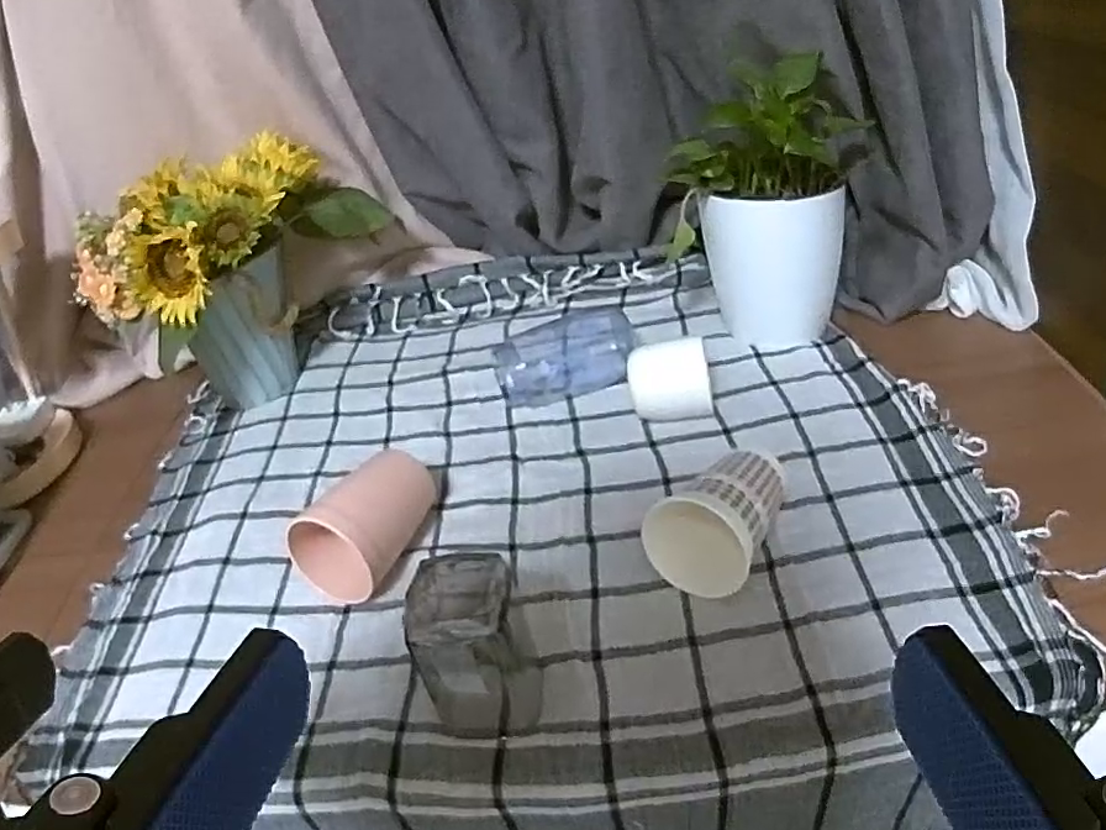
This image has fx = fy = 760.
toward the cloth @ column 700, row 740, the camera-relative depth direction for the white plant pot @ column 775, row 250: closer
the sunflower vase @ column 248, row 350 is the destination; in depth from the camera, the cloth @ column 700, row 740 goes farther
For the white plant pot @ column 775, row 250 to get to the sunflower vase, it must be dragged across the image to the left.
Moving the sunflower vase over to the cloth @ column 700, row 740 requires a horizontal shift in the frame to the right.
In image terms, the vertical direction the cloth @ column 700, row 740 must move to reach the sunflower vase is up.
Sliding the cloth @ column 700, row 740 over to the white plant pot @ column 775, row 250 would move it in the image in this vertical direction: up.
